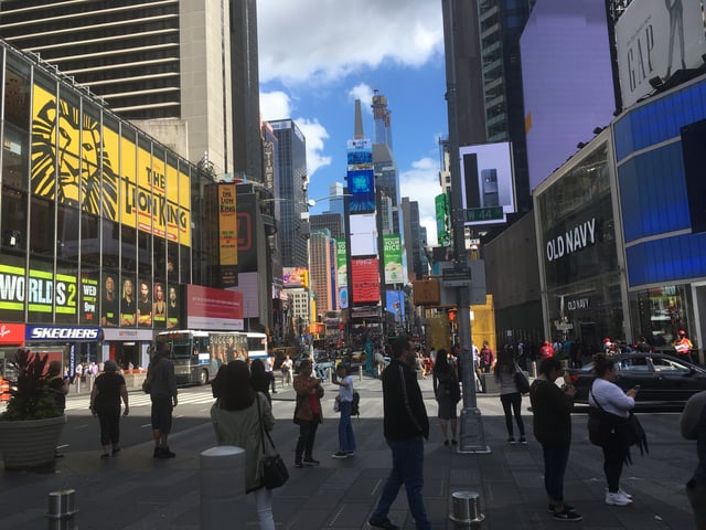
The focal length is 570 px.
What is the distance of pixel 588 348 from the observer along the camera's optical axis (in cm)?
3484

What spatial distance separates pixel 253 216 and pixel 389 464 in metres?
64.9

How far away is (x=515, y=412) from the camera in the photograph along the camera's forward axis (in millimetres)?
10727

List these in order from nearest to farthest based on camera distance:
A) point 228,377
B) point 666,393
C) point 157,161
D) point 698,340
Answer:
point 228,377 < point 666,393 < point 698,340 < point 157,161

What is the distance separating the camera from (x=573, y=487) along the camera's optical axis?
7.36 meters

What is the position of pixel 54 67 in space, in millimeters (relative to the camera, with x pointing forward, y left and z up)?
(38406, 19999, 13197)

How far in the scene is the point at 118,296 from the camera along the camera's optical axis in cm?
4147

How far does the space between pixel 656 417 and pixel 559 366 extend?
28.9 feet

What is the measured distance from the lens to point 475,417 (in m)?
9.66

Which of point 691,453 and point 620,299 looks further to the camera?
point 620,299

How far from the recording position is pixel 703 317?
26.1 m

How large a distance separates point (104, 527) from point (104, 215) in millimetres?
37968

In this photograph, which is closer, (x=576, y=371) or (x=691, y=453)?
(x=691, y=453)

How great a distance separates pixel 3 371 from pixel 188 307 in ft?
69.3

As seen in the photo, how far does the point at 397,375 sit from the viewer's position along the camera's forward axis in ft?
18.0

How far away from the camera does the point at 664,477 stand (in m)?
7.79

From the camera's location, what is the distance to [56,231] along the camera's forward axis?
117 feet

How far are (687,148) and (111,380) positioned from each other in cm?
1160

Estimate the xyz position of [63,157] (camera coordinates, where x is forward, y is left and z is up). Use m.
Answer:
(36.44, 18.41, 6.84)

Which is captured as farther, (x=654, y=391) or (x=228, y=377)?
(x=654, y=391)

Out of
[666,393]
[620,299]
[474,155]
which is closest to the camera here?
[666,393]

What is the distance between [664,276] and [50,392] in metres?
27.2

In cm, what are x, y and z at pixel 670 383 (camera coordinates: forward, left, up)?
(1409, -780, -292)
